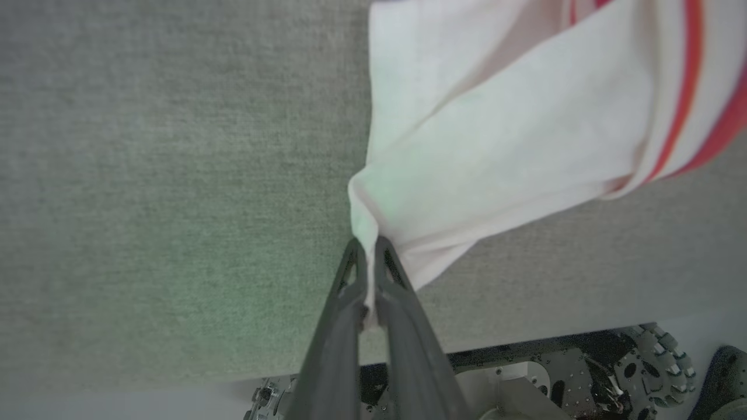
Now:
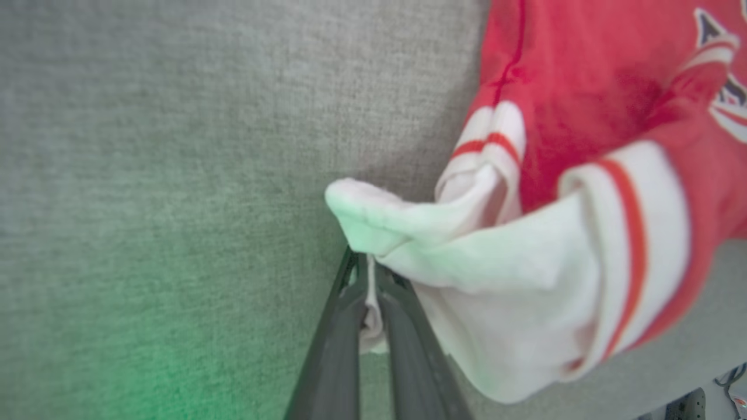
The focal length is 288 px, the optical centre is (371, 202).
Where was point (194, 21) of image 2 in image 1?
out of view
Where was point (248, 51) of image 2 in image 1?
out of view
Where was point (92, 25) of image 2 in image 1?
out of view
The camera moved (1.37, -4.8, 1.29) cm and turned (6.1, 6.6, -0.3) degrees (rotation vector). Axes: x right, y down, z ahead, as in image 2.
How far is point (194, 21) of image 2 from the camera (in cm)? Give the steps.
In image 1: out of view, so can't triangulate
Depth: about 6.5 cm
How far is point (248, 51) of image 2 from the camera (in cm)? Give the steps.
In image 1: out of view, so can't triangulate
Depth: about 6.8 cm
